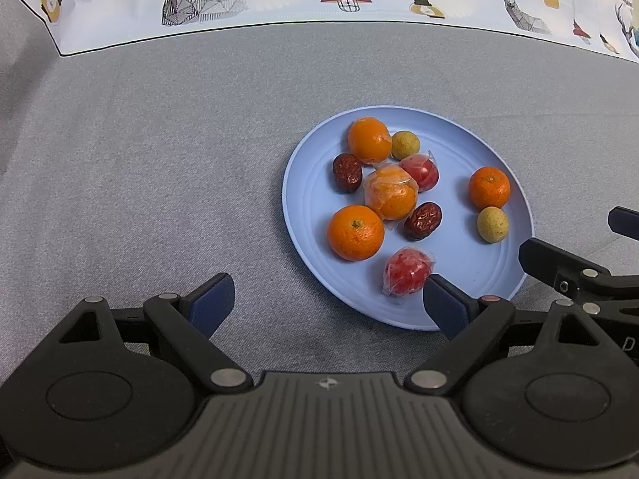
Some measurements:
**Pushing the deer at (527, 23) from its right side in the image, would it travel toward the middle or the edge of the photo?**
the middle

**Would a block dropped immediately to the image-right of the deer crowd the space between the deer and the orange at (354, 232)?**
no

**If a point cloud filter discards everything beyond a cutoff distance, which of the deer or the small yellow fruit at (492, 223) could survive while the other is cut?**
the small yellow fruit

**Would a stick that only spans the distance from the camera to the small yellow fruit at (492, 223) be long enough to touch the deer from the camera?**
no

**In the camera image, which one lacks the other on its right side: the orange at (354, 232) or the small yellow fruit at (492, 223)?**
the small yellow fruit

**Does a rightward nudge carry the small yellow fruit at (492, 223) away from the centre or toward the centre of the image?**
away from the centre

